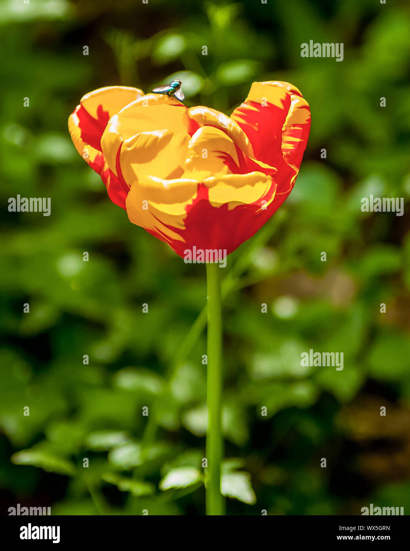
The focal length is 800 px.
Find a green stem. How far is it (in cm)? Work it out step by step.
Position in the image: (214, 391)
Endpoints: (214, 263), (214, 514)
Apparent size = 514 - 263 = 251 px
Physical size ~ 9.0 cm
Depth = focal length * physical size / apparent size = 800 * 9.0 / 251 = 28.7 cm
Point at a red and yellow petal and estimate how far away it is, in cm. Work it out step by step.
Position in the image: (202, 209)
Endpoints: (127, 213), (273, 200)
Apparent size = sqrt((273 - 127)**2 + (213 - 200)**2) = 147 px
Physical size ~ 4.9 cm
Depth = focal length * physical size / apparent size = 800 * 4.9 / 147 = 26.7 cm
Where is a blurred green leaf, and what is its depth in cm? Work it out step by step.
Position in the image: (180, 477)
Endpoints: (159, 484), (199, 472)
Apparent size = sqrt((199 - 159)**2 + (484 - 472)**2) = 42 px
Physical size ~ 1.5 cm
Depth = focal length * physical size / apparent size = 800 * 1.5 / 42 = 28.6 cm
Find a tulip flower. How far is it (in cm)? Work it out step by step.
Position in the image: (197, 184)
Endpoints: (174, 98), (220, 511)
Apparent size = sqrt((220 - 174)**2 + (511 - 98)**2) = 416 px
Physical size ~ 14.4 cm
Depth = focal length * physical size / apparent size = 800 * 14.4 / 416 = 27.7 cm
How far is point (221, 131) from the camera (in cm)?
27.0
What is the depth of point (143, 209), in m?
0.273
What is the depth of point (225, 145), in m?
0.269
